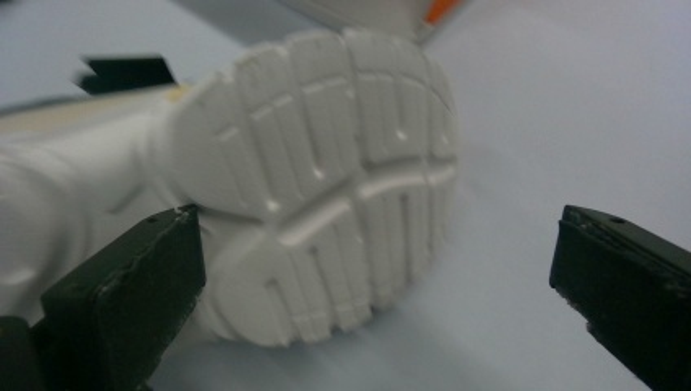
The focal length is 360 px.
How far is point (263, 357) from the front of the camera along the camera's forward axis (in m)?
0.144

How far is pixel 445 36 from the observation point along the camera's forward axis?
0.760 feet

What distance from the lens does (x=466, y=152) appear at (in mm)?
189

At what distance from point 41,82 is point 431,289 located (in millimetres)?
255

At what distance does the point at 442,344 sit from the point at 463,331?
0.036ft

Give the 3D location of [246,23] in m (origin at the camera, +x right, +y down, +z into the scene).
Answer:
(-0.066, -0.116, 0.239)

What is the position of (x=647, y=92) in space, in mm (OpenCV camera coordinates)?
(178, -61, 207)

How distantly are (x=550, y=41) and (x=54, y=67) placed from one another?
31.6 centimetres

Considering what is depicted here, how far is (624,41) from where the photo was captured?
0.748 feet

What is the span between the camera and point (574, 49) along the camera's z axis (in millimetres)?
225

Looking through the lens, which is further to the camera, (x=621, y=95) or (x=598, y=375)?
(x=621, y=95)

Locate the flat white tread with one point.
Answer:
[326,196]

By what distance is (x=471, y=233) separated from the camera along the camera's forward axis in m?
0.168

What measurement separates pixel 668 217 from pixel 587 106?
0.235 ft

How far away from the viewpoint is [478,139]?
193 millimetres

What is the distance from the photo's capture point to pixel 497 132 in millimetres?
194

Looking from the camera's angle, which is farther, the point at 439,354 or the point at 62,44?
the point at 62,44

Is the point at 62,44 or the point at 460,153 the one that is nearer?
the point at 460,153
